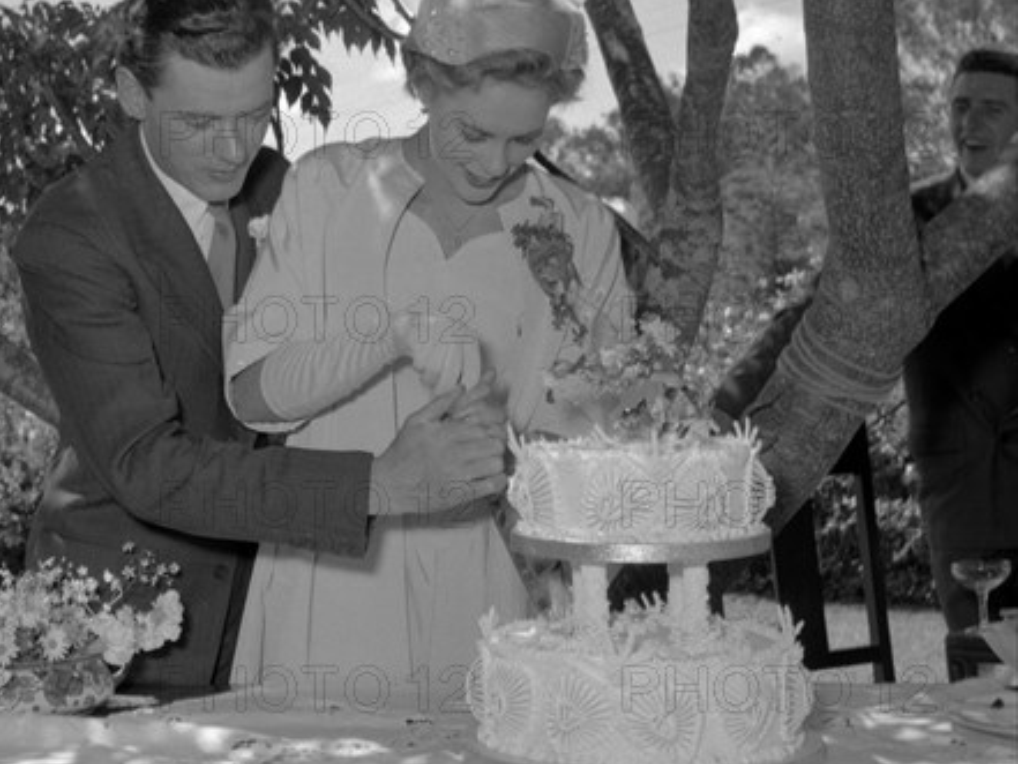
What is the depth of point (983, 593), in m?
4.359
